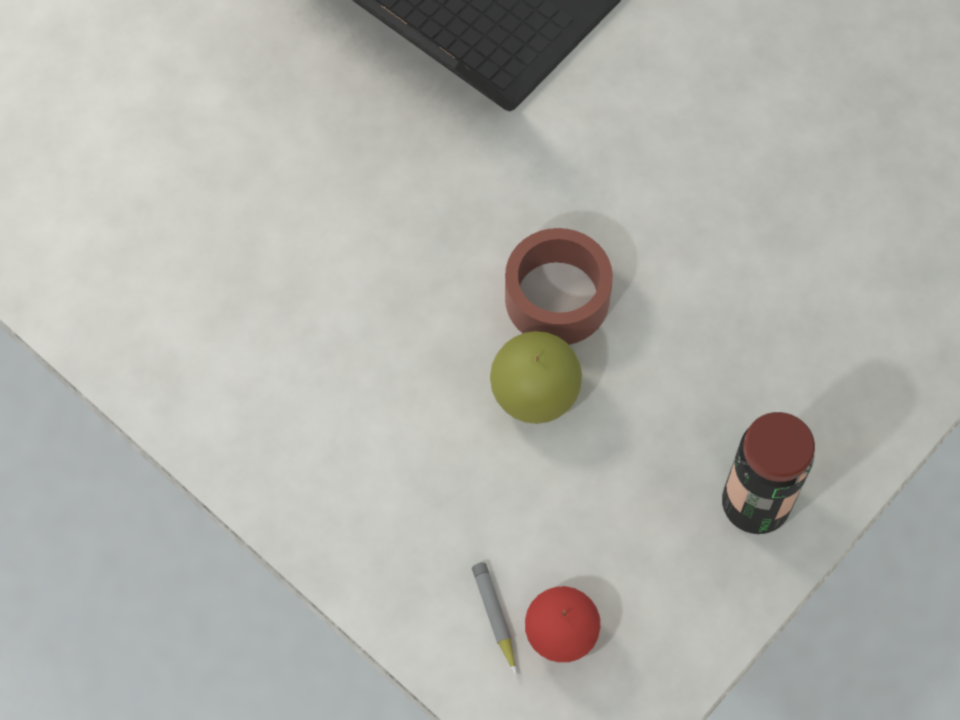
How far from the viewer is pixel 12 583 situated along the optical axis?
235.9 cm

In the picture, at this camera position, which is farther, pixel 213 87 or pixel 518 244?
pixel 213 87

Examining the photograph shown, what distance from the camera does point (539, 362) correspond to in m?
1.538

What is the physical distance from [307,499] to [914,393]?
22.30 inches

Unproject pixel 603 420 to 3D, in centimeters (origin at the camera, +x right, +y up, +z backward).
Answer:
(11.4, -5.6, -159.8)

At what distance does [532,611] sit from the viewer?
4.843 feet

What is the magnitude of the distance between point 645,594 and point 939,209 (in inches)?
19.19

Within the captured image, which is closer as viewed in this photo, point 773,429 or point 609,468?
point 773,429

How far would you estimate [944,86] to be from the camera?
1.741 metres

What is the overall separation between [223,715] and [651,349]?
0.952m

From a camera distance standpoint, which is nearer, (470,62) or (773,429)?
(773,429)

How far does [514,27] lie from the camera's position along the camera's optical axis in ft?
5.771

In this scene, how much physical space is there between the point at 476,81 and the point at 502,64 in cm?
14.2

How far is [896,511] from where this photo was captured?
7.839 ft

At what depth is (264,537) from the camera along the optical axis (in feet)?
5.103

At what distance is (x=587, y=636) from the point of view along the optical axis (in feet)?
4.807

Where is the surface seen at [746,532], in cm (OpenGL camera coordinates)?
(23.8, -15.4, -155.3)
